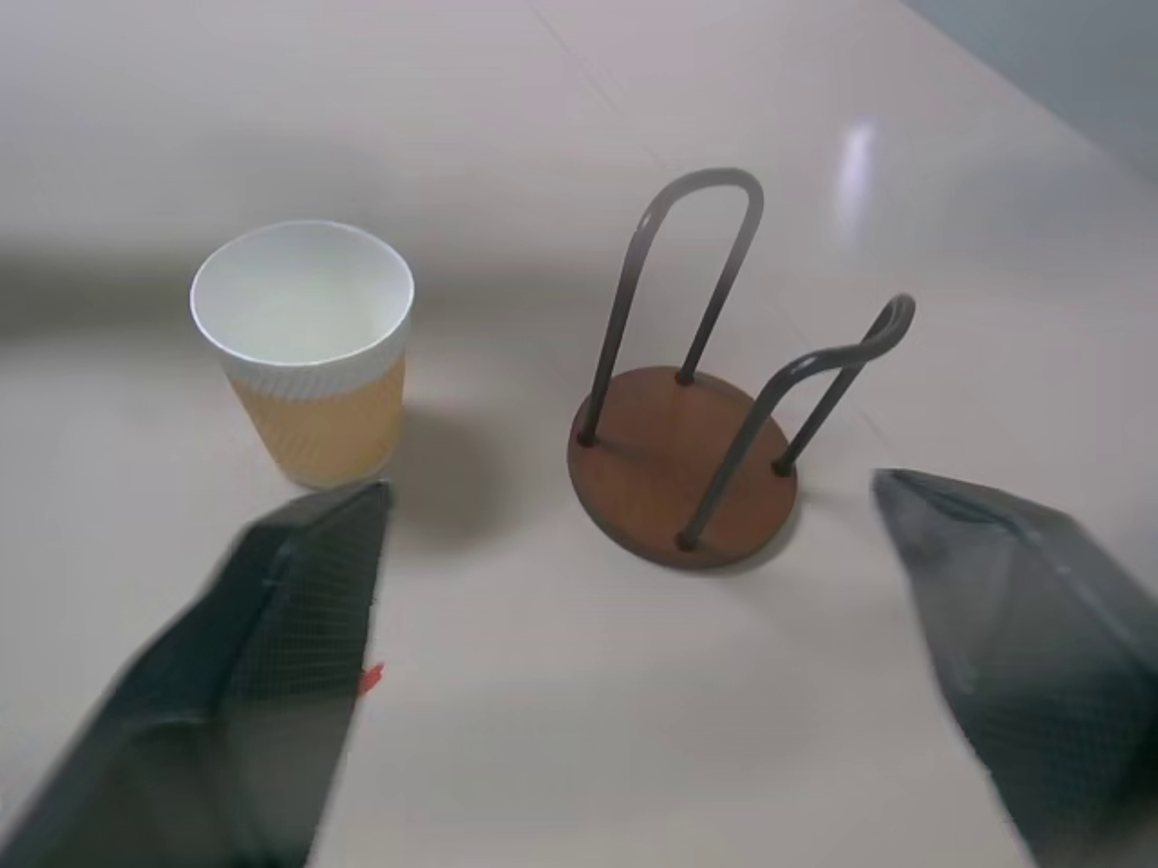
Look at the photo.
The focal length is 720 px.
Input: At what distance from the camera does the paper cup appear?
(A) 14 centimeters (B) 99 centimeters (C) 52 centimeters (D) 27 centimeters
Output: D
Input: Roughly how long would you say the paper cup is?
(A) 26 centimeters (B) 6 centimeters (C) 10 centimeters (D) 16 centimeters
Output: C
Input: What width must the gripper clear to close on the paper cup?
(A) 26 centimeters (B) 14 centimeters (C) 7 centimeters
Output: C
